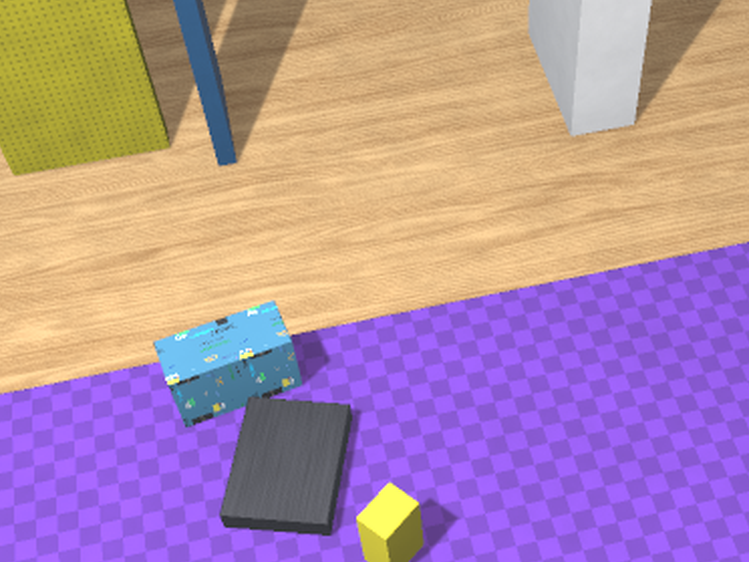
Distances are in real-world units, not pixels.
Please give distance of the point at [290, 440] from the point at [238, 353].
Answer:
6.8 cm
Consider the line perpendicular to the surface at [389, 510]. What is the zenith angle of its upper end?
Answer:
0 degrees
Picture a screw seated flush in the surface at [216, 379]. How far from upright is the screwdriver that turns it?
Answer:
89 degrees
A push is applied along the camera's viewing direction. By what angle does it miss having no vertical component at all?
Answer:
52 degrees
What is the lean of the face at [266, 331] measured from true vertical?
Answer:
90 degrees
